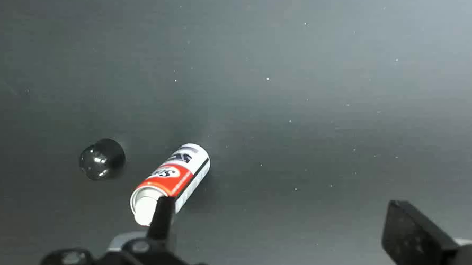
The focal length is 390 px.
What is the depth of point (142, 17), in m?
0.496
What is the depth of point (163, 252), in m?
0.113
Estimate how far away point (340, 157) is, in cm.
49.4
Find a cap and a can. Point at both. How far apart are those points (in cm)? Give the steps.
Cap: at (145, 204), depth ~ 41.3 cm
Can: at (173, 181), depth ~ 43.6 cm
Difference in the image plane ~ 3.6 cm
Depth difference = 43.6 - 41.3 = 2.3 cm
Distance = sqrt(difference in the image plane**2 + depth difference**2) = sqrt(3.6**2 + 2.3**2) = 4.3 cm
